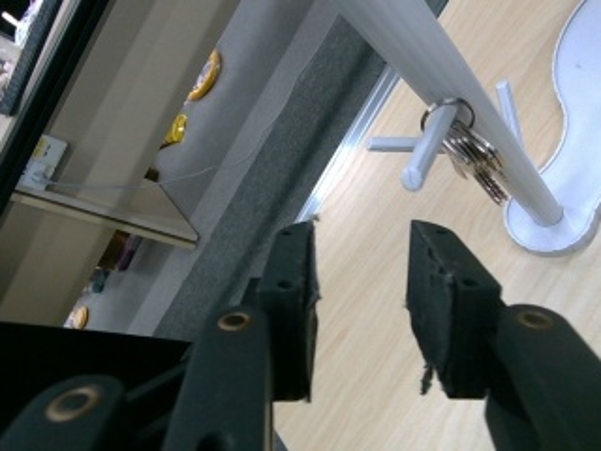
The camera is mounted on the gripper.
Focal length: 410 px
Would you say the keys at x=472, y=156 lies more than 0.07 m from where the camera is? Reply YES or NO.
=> YES.
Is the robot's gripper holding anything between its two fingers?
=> No, there is nothing held between the gripper's fingers.
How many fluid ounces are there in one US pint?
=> 16 fluid ounces
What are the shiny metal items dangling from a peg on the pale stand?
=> They are a bunch of keys.
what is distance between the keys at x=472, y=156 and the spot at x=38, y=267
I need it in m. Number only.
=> 1.770
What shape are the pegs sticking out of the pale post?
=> The pegs are cylindrical, like short rods.
